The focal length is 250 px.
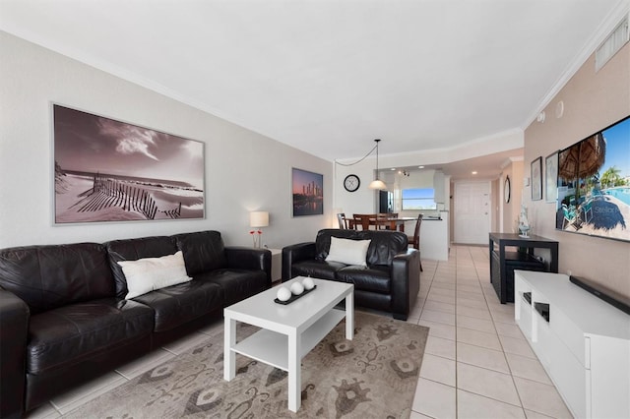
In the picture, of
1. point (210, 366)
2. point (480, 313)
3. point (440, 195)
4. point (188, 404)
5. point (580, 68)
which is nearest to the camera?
point (188, 404)

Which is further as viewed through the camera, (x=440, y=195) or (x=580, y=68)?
(x=440, y=195)

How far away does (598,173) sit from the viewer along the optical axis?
1.75 metres

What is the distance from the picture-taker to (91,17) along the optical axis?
1742 mm

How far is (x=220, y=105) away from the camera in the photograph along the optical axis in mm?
3203

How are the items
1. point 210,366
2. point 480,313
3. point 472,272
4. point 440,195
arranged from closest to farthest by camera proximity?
point 210,366, point 480,313, point 472,272, point 440,195

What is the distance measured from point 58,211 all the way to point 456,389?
3217 mm

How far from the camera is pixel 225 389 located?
1.58 m

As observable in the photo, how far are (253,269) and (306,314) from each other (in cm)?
141

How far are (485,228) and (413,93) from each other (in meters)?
6.29

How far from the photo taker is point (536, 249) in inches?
129

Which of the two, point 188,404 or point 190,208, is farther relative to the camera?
point 190,208

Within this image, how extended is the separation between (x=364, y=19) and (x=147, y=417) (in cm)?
276

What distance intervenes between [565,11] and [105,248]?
3861 mm

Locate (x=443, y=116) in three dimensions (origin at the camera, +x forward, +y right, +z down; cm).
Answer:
(350, 179, -130)

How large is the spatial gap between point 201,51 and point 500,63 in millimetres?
2602

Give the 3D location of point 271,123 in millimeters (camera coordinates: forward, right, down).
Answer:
(3812, -665, -1308)

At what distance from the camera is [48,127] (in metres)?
2.00

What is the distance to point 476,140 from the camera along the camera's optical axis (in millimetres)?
4613

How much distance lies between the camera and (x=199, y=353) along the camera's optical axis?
6.46ft

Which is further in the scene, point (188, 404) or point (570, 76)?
point (570, 76)

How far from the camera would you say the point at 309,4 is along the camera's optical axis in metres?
1.59

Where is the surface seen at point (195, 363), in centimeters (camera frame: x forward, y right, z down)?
(184, -88, 113)
